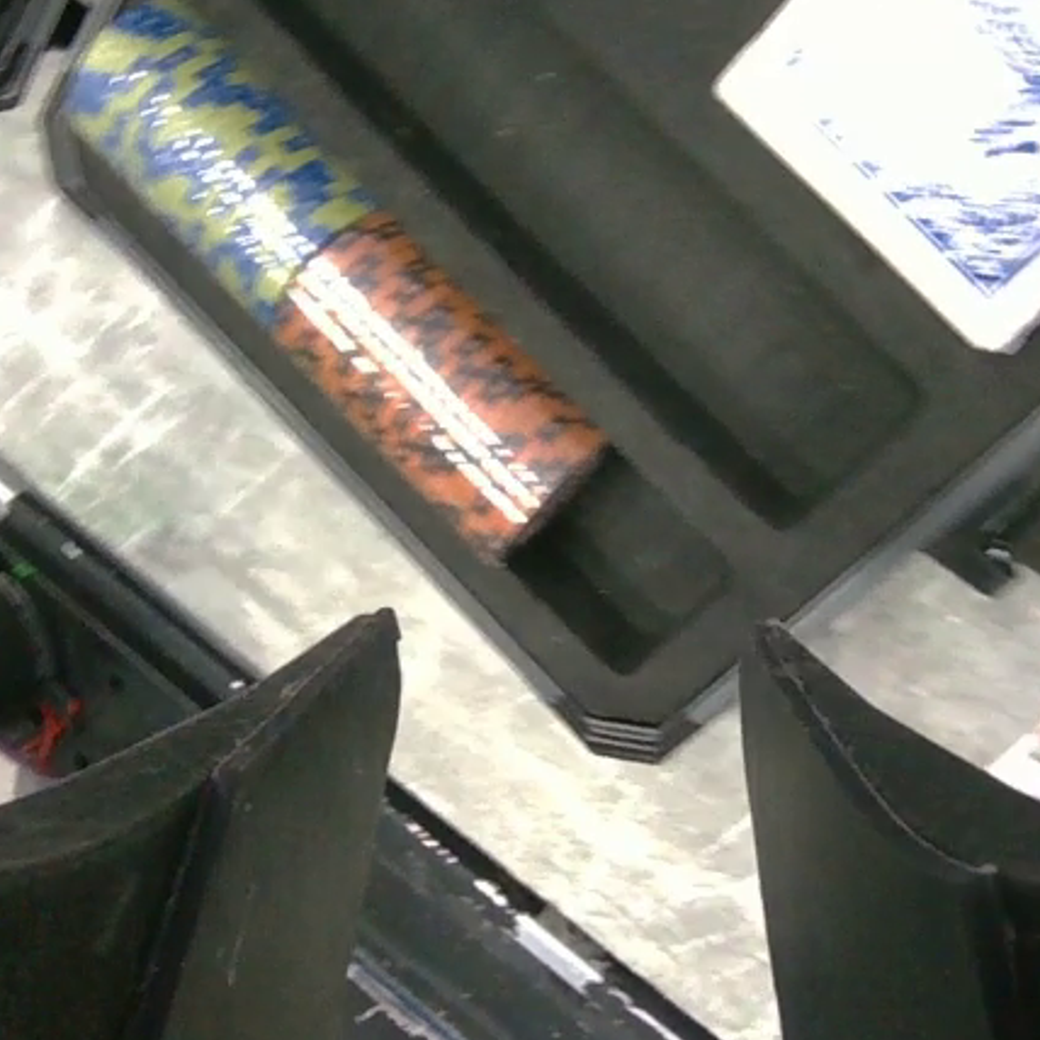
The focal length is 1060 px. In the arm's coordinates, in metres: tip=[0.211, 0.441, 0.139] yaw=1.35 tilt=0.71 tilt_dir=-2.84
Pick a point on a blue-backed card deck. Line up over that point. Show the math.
Blue-backed card deck: pixel (997, 78)
Going straight down, the gripper lands at: (718, 509)
Error right in the image: about 0.047 m
Error up in the image: about 0.078 m
Image right, in the arm's axes = (cos(yaw), sin(yaw)) = (cos(1.35), sin(1.35)) = (0.219, 0.976)
Image up, in the arm's axes = (-sin(yaw), cos(yaw)) = (-0.976, 0.219)
Move = error right * image right + error up * image up = 0.047 * (0.219, 0.976) + 0.078 * (-0.976, 0.219) = (-0.066, 0.063) m
Goal = tip + move = (0.211, 0.441) + (-0.066, 0.063) = (0.145, 0.504) m
Length of the move = sqrt((-0.066)^2 + 0.063^2) = 0.091 m
Lined up already (within 0.02 m)? 0.091 >= 0.02, so no
